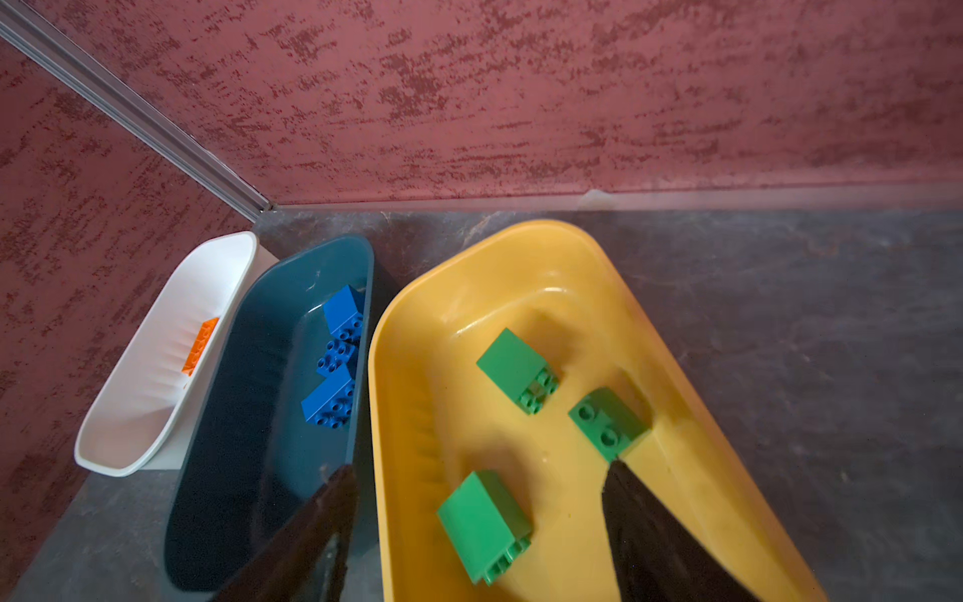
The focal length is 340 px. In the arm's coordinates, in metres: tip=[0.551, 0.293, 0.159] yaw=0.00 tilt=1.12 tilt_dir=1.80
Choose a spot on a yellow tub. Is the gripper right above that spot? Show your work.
Yellow tub: at (417, 417)
Where the gripper would land: (572, 513)
Error right in the picture: about -0.092 m
Error up in the picture: about 0.055 m
Picture right, in the arm's axes = (cos(yaw), sin(yaw)) = (cos(0.00), sin(0.00)) = (1.000, 0.000)
Picture up, in the arm's axes = (-sin(yaw), cos(yaw)) = (0.000, 1.000)
Move = error right * picture right + error up * picture up = -0.092 * (1.000, 0.000) + 0.055 * (0.000, 1.000) = (-0.092, 0.055) m
New position = tip + move = (0.551, 0.293) + (-0.092, 0.055) = (0.459, 0.348) m
Length of the move = sqrt((-0.092)^2 + 0.055^2) = 0.107 m
Lined up (within 0.02 m)? 0.107 >= 0.02, so no
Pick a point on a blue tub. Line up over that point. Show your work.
Blue tub: at (250, 417)
Where the gripper would land: (572, 513)
Error right in the picture: about -0.269 m
Error up in the picture: about 0.075 m
Picture right, in the arm's axes = (cos(yaw), sin(yaw)) = (cos(0.00), sin(0.00)) = (1.000, 0.000)
Picture up, in the arm's axes = (-sin(yaw), cos(yaw)) = (0.000, 1.000)
Move = error right * picture right + error up * picture up = -0.269 * (1.000, 0.000) + 0.075 * (0.000, 1.000) = (-0.269, 0.075) m
New position = tip + move = (0.551, 0.293) + (-0.269, 0.075) = (0.282, 0.368) m
Length of the move = sqrt((-0.269)^2 + 0.075^2) = 0.279 m
Lined up before the move (within 0.02 m)? 0.279 >= 0.02, so no
